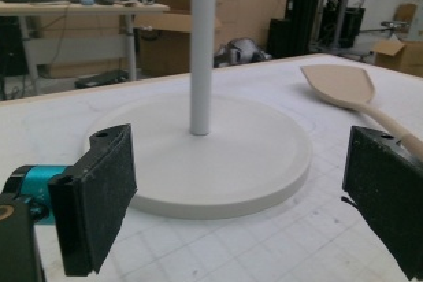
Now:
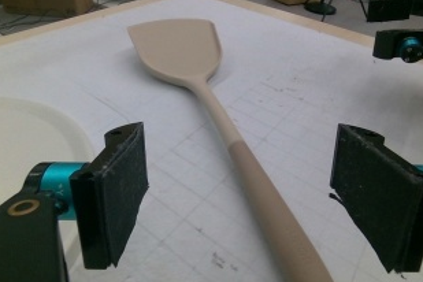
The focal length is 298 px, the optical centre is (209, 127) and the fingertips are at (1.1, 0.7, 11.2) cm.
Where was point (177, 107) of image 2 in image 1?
[344, 118]
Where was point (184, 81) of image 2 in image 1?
[348, 103]
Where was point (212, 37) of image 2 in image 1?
[365, 79]
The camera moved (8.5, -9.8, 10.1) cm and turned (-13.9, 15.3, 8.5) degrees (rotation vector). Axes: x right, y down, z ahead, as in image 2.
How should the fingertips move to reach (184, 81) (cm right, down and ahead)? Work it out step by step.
Match in image 1: (348, 103)
Lens distortion: small
With the camera's turn undone = (348, 103) rotated by (13.9, -15.3, -8.5) degrees = (255, 18)
Parallax in x = 255 - 184 = 71 px
Pixels from centre = 255 - 209 = 46 px
Depth = (focal length * move right - pixels from centre * move ahead) / parallax = (298 * 8.5 - 46 * 10.1) / 71 = (2533 - 464.6) / 71 = 2068.4 / 71 = 29.1 cm
Right of the camera = (x - centre x) * depth / focal length = (184 - 209) * 29.1 / 298 = -2.4 cm
Down from the camera = (y - centre y) * depth / focal length = (81 - 127) * 29.1 / 298 = -4.5 cm
Offset = (right, down, depth) - fingertips = (-2.4, -4.5, 29.1) - (1.1, 0.7, 11.2) = (-3.5, -5.2, 17.9) cm
Between the fingers? no
